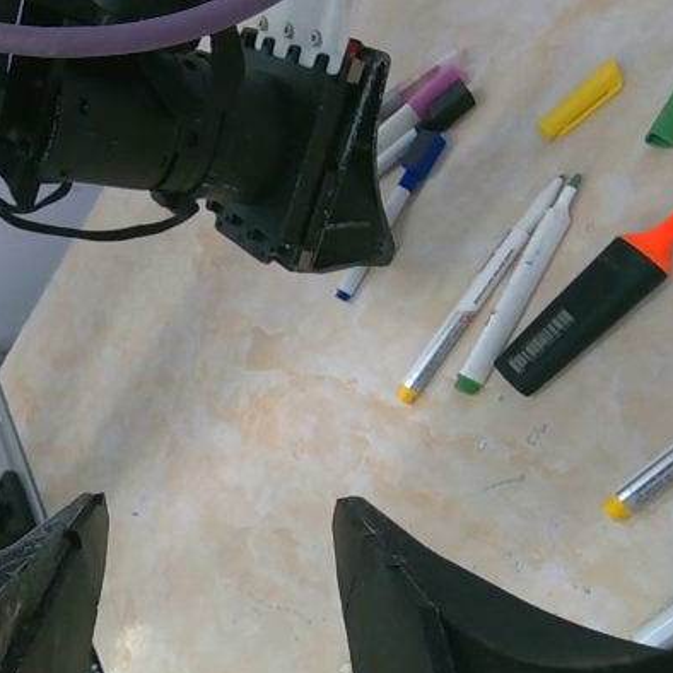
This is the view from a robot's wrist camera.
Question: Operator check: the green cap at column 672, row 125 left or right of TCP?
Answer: Right

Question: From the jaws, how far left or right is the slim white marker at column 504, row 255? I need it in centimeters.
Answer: 13.1 cm right

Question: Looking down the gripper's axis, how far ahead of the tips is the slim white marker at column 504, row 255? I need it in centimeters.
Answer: About 18.3 cm

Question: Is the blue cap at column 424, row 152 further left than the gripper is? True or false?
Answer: False

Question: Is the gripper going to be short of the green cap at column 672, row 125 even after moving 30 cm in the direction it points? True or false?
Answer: False

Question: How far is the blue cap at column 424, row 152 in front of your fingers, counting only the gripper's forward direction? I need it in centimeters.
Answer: About 26.5 cm

